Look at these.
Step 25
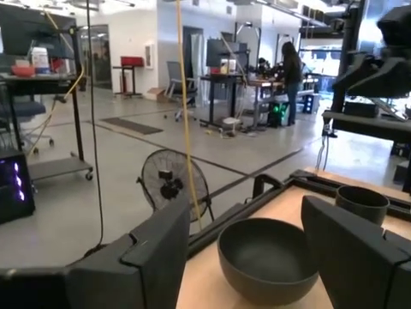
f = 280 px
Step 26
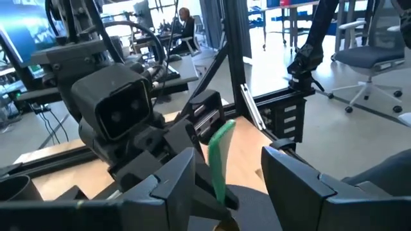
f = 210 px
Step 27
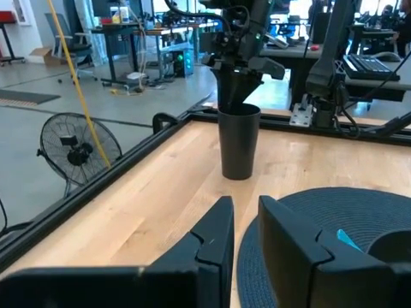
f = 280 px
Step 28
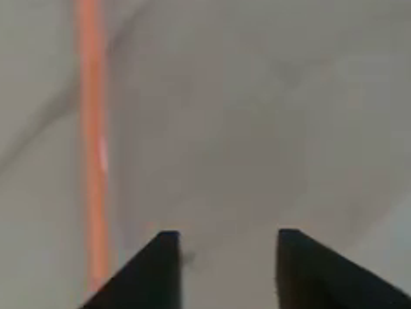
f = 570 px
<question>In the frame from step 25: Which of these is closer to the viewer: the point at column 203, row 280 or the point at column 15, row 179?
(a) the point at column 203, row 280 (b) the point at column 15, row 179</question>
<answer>a</answer>
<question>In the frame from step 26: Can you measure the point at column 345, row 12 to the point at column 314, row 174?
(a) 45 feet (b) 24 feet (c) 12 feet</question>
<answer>c</answer>
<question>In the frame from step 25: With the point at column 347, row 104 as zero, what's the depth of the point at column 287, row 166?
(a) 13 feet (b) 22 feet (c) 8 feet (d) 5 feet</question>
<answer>c</answer>
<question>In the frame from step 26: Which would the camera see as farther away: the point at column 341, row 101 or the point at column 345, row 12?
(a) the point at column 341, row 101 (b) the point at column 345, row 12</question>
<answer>b</answer>
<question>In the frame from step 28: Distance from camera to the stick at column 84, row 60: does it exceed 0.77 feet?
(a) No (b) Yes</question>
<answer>a</answer>
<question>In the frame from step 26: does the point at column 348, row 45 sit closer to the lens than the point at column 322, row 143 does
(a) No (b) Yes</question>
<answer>a</answer>
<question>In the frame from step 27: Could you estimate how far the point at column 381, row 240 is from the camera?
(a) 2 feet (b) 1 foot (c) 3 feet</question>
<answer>b</answer>
